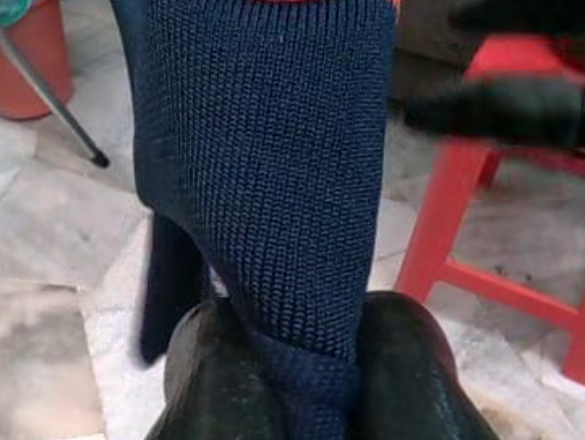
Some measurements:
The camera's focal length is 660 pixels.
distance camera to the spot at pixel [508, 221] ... 115.7 cm
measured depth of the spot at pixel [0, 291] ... 103.2 cm
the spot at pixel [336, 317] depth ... 7.2 cm
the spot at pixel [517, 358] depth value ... 98.8 cm
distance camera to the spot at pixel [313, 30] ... 8.1 cm
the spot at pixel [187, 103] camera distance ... 8.1 cm
